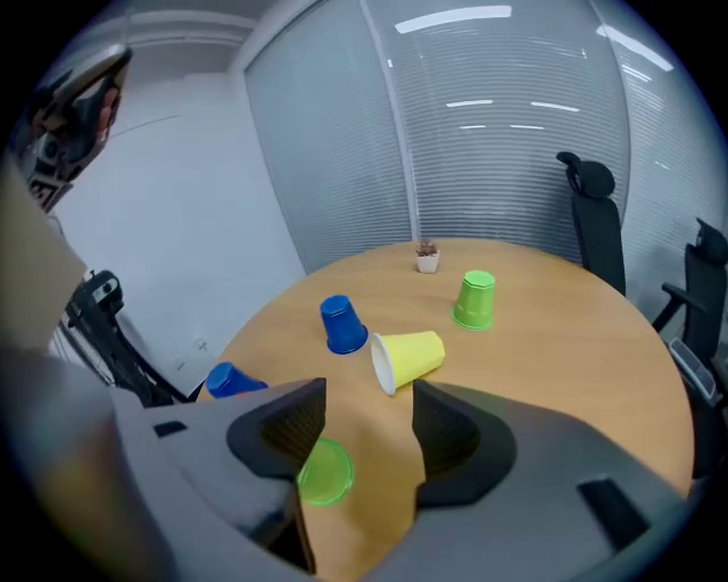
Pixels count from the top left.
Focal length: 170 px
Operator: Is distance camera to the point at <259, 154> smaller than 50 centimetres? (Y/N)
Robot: N.
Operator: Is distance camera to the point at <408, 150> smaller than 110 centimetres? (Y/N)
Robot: Y.
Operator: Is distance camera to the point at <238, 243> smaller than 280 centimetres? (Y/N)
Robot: Y.
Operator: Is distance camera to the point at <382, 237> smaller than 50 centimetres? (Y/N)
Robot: N.
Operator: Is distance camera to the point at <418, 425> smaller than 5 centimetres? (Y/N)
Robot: N.
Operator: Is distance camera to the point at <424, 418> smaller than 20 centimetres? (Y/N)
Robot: Y.
